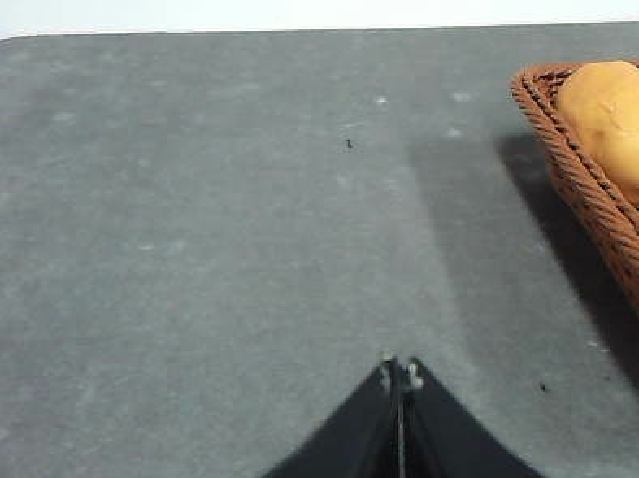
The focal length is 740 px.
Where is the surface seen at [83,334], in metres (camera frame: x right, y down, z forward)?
(-0.104, 0.042, 0.345)

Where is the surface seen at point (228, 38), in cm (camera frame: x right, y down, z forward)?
(-8.6, -19.2, 71.9)

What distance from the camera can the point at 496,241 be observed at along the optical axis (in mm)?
394

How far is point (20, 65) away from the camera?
0.667 m

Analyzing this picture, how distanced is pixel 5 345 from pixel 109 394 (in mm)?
62

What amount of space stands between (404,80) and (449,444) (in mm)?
541

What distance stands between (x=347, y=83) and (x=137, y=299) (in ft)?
1.010

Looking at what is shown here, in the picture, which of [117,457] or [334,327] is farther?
[334,327]

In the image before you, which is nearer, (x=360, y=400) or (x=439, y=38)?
(x=360, y=400)

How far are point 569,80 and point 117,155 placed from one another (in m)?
0.291

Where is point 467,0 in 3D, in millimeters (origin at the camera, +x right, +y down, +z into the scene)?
(146, -236, 718)

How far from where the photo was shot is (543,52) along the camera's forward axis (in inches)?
25.87

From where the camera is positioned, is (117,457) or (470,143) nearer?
(117,457)

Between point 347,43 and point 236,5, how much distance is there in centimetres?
11.4

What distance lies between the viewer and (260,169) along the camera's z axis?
476mm

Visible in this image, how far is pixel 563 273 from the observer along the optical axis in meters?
0.365

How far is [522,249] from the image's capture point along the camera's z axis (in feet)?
1.267

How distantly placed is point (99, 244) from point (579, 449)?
0.869ft

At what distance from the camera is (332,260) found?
1.263 ft

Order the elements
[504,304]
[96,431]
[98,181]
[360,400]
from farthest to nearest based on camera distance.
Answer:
[98,181]
[504,304]
[96,431]
[360,400]

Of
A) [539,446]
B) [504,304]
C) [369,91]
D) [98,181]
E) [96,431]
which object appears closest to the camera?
[539,446]

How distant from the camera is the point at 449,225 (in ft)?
1.348

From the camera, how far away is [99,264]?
1.283ft
